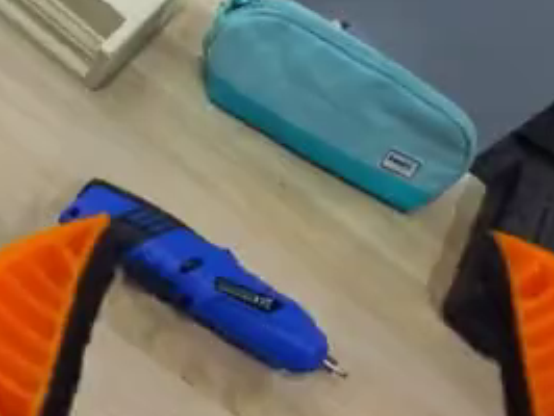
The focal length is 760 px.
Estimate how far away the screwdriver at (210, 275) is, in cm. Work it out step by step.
True span: about 5.1 cm
Edges: (187, 312), (227, 249)
Span in pixels = sqrt((227 - 187)^2 + (312 - 249)^2) = 75 px
Distance = focal length * true span / span in pixels = 760 * 5.1 / 75 = 51.7 cm
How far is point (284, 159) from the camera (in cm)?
62.6
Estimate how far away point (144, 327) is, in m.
0.519
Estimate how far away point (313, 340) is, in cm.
52.4
